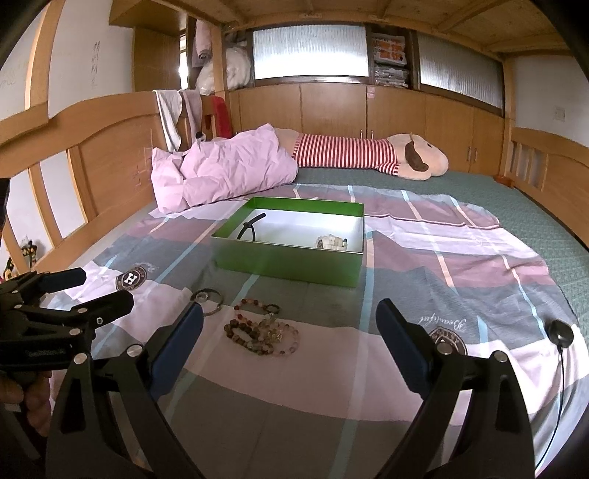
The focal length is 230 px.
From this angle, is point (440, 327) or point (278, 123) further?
point (278, 123)

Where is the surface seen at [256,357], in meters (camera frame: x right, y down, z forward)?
(-0.045, 0.154, 0.267)

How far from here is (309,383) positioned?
0.763 ft

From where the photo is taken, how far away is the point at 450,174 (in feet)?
3.349

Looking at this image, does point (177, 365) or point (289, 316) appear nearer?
point (177, 365)

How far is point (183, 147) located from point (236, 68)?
661 mm

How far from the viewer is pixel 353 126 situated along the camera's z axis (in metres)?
1.168

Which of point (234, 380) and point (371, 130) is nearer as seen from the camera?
point (234, 380)

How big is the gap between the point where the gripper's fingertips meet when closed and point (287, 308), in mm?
224

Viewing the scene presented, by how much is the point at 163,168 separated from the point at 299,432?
32.80 inches

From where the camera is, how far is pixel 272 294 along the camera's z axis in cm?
37.2

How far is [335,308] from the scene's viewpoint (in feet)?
1.104

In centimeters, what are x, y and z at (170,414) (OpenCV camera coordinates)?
(-14.5, 21.0, 18.3)

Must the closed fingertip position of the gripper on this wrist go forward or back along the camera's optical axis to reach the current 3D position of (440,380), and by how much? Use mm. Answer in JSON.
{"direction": "back", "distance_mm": 78}

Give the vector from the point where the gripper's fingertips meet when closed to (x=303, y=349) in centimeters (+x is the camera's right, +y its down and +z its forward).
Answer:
(1.6, 10.9, 14.7)

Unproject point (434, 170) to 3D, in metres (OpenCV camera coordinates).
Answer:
(0.693, -0.337, 0.899)

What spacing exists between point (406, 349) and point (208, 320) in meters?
0.314

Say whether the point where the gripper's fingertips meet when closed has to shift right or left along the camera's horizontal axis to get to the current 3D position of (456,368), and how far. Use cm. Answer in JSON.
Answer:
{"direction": "right", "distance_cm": 5.7}

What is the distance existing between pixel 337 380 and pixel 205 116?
1.273m

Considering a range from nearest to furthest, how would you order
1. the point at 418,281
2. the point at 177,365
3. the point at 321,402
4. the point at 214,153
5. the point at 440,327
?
the point at 177,365, the point at 321,402, the point at 440,327, the point at 418,281, the point at 214,153

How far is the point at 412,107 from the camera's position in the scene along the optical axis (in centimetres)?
102.5

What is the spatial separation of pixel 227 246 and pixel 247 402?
266 mm

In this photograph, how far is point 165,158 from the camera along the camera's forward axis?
71.8 centimetres

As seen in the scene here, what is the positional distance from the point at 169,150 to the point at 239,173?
13.96 inches

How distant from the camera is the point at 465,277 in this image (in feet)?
1.159

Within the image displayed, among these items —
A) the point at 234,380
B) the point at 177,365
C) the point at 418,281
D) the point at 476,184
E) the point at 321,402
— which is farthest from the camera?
the point at 476,184

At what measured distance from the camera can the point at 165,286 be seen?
388mm
